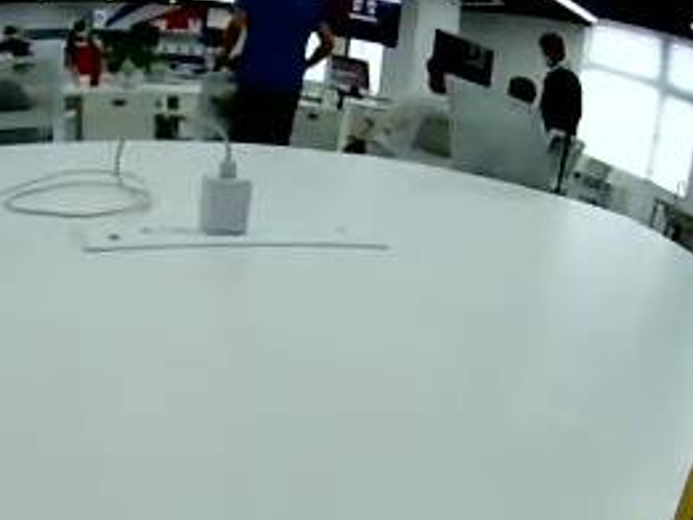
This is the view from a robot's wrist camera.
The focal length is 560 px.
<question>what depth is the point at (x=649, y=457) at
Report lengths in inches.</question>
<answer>12.3 inches.</answer>
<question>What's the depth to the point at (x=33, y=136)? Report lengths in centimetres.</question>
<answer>252.5 centimetres.</answer>
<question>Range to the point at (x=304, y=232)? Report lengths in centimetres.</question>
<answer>56.5 centimetres.</answer>
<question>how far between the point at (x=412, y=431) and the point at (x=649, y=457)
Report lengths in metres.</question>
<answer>0.172 metres.</answer>
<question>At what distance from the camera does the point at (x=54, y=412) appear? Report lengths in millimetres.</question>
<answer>224 millimetres.</answer>
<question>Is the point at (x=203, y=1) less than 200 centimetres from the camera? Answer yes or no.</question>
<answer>No.</answer>
